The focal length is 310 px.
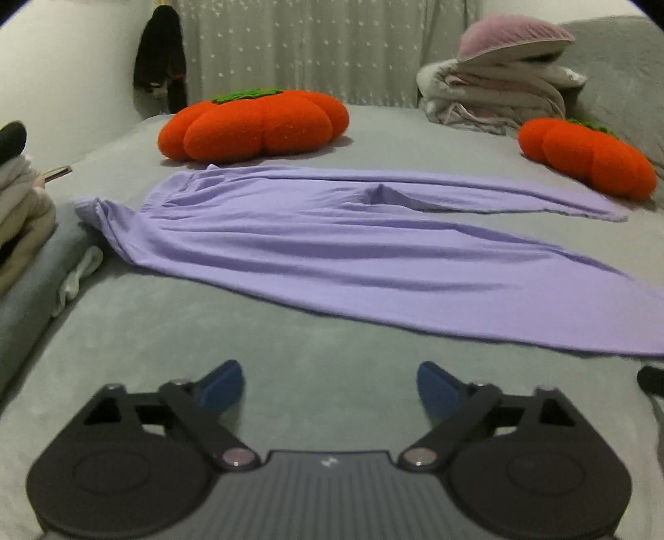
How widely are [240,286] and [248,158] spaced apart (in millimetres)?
343

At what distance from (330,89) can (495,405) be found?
97.21 inches

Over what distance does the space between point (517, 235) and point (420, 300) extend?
0.147 m

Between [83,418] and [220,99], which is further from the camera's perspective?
[220,99]

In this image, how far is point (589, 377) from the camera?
0.135 m

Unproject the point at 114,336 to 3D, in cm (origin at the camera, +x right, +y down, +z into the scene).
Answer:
(-13.8, 2.9, 16.2)

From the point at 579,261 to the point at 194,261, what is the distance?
35.1 centimetres

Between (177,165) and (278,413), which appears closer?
(278,413)

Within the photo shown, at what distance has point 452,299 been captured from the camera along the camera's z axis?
191 millimetres

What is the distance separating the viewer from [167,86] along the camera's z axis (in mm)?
1804

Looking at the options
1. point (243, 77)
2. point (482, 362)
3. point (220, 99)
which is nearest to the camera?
point (482, 362)

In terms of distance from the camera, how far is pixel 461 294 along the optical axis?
194 mm

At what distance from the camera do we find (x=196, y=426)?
70 mm

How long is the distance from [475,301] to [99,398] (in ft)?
0.675

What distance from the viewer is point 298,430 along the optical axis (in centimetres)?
12.7

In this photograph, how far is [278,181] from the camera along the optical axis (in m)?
0.352

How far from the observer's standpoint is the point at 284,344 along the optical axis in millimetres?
168

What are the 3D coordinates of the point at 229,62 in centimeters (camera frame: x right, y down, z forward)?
(-79.4, -181.2, 186.2)

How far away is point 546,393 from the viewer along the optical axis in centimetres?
8.1

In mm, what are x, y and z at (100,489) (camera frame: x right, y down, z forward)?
(-47, 40, 40)

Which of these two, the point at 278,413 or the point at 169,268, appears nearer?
the point at 278,413

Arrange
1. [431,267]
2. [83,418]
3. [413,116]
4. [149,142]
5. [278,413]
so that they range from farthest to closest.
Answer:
[413,116] > [149,142] > [431,267] > [278,413] > [83,418]

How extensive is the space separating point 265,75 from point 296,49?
327mm
